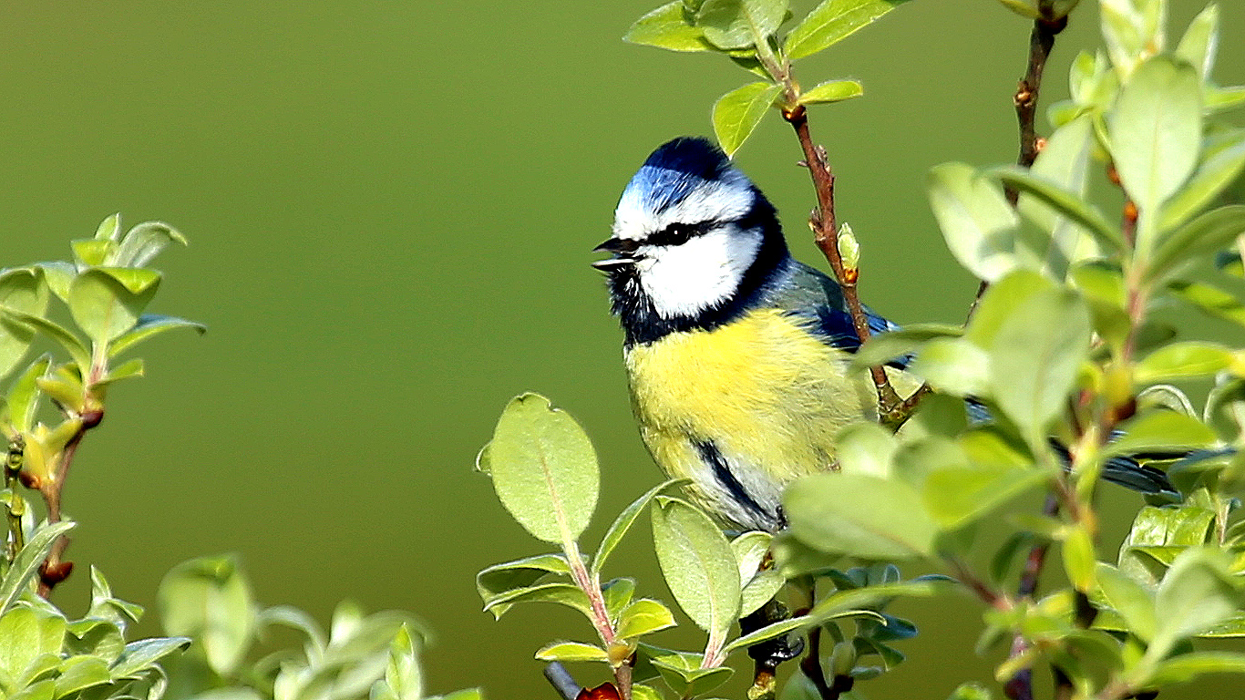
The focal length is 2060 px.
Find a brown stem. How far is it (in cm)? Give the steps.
Pixel: (830, 247)
Edges: (796, 108), (888, 414)
Apparent size = √((888 − 796)² + (414 − 108)²) = 320 px
Actual size ≈ 6.4 cm
Distance = focal length × actual size ÷ apparent size = 2060 × 6.4 ÷ 320 = 41.2 cm
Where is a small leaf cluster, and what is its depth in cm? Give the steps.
Pixel: (686, 561)
Edges: (477, 465), (888, 666)
Apparent size = √((888 − 477)² + (666 − 465)²) = 458 px
Actual size ≈ 8.0 cm
Distance = focal length × actual size ÷ apparent size = 2060 × 8.0 ÷ 458 = 36.0 cm
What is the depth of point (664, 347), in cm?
60.7
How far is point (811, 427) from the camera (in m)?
0.582
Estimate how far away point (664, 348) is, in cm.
60.7
